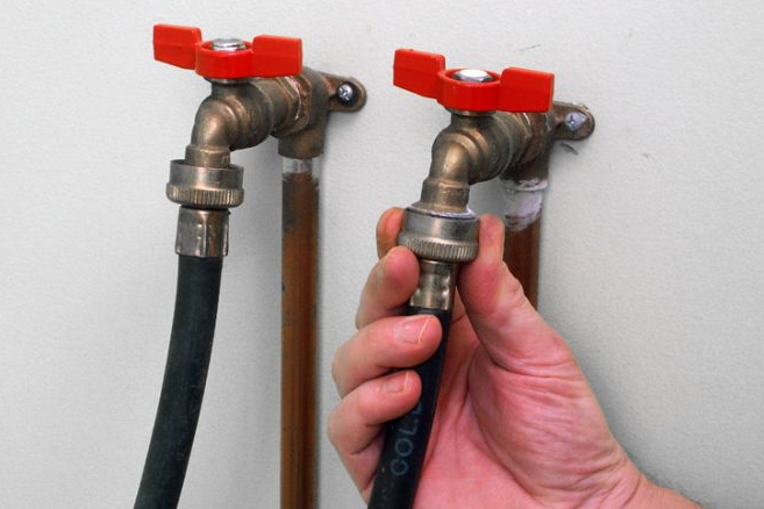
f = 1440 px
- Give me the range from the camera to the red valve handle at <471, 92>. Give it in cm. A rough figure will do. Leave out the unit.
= 57
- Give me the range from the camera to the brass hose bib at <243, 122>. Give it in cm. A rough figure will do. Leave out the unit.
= 61
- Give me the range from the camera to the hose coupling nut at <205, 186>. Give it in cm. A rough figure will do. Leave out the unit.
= 60
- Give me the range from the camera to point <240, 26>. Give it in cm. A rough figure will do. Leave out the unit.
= 68
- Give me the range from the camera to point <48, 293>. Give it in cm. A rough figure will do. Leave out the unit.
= 77
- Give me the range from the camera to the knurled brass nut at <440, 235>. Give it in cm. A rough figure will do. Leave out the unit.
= 56
